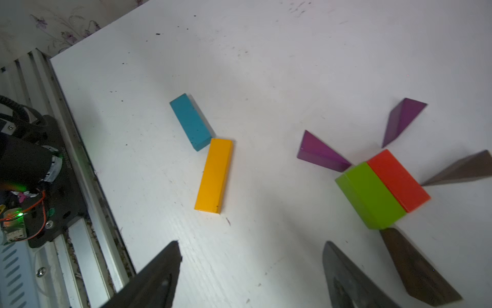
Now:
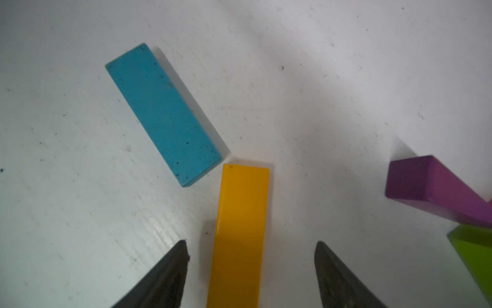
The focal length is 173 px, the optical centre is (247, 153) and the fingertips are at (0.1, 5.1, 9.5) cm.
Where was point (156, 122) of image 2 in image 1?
[186, 122]
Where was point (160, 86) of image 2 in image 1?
[189, 109]
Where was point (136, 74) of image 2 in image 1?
[181, 105]
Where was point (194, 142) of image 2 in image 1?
[200, 129]
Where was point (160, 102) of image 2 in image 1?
[188, 115]
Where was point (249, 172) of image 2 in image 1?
[221, 141]
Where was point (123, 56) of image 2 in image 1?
[176, 98]
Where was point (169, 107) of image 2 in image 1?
[192, 116]
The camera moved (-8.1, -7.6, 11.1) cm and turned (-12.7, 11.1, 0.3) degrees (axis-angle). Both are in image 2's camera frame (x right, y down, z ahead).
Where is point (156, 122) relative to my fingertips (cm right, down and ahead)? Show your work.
In image 1: (186, 122)
Lens distortion: small, but non-square pixels can throw off triangulation
Depth: about 10.5 cm
Right of the camera = (x - centre x) * depth / focal length = (156 - 247) * 10.5 / 173 = -5.5 cm
Down from the camera = (y - centre y) * depth / focal length = (122 - 153) * 10.5 / 173 = -1.9 cm
From the fingertips = (right, down, depth) - fingertips = (-5.5, -1.9, 10.5) - (0.1, 5.1, 9.5) = (-5.6, -7.0, 1.0) cm
Would the fingertips close on that exact spot? no
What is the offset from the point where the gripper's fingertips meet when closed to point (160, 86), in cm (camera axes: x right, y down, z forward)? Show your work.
In image 1: (189, 109)
Lens distortion: small
Corrected for the turn = (189, 109) rotated by (12.7, -11.1, -0.3) degrees = (140, 59)
Parallax in y = 59 - 86 = -27 px
Pixels from centre = 59 - 153 = -94 px
Depth = (focal length * move down - pixels from centre * move ahead) / parallax = (173 * (-7.6) - (-94) * 11.1) / (-27) = (-1314.8 - (-1043.4)) / (-27) = -271.4 / (-27) = 10.1 cm
Right of the camera: about -5.2 cm
Down from the camera: about -3.6 cm
From the fingertips = (right, down, depth) - fingertips = (-5.2, -3.6, 10.1) - (0.1, 5.1, 9.5) = (-5.3, -8.7, 0.6) cm
Would the fingertips close on that exact spot? no
